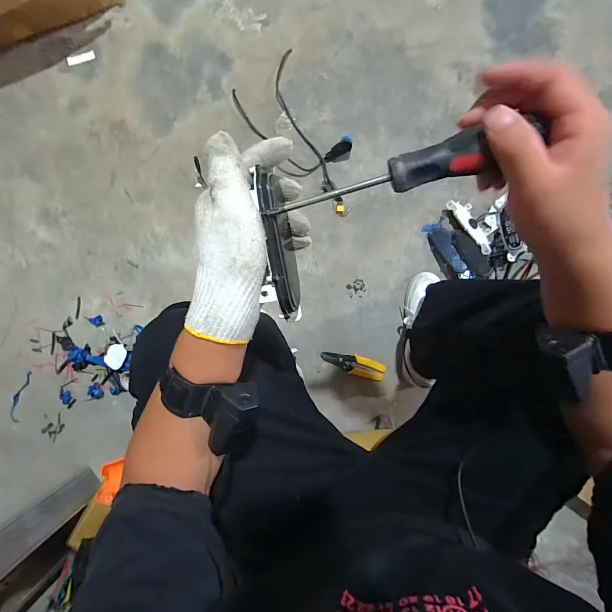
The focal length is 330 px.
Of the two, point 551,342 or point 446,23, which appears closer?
point 551,342

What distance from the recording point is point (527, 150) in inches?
8.00

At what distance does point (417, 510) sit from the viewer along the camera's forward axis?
43.5 centimetres

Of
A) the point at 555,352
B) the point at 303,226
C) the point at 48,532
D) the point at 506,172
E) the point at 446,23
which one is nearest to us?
the point at 506,172

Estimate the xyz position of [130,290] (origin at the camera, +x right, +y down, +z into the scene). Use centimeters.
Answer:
(-45.0, -3.9, 85.5)

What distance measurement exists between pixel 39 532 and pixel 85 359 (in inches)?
14.46

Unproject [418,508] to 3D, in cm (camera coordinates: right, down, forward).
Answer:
(14.7, 26.5, 43.6)

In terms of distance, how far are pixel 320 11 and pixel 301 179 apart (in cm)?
42.9

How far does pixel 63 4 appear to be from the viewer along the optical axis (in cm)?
79.6

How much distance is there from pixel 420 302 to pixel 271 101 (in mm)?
616

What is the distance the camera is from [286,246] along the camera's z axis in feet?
1.064

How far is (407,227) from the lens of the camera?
2.756 feet

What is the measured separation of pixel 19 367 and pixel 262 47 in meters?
1.021

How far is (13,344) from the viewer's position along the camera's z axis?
0.854 metres

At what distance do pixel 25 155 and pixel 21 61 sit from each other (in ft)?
0.754

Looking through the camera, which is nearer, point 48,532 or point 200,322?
point 200,322

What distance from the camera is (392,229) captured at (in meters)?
0.840

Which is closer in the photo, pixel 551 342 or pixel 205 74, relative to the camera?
pixel 551 342

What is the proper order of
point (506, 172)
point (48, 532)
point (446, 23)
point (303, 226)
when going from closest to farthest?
point (506, 172), point (303, 226), point (48, 532), point (446, 23)

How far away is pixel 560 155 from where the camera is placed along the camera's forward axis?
0.212 meters

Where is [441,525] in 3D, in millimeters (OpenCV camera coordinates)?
(170, 275, 418)

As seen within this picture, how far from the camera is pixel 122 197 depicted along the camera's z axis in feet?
2.804

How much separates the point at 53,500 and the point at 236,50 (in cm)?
112.9
